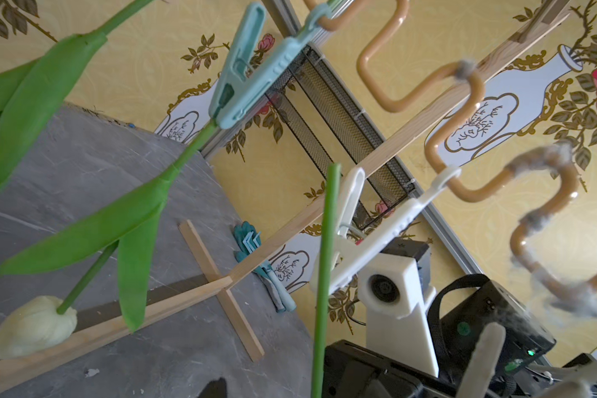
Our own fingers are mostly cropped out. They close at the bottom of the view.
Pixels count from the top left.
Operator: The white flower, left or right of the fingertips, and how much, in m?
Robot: left by 0.164 m
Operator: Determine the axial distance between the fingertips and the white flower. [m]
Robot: ~0.073 m
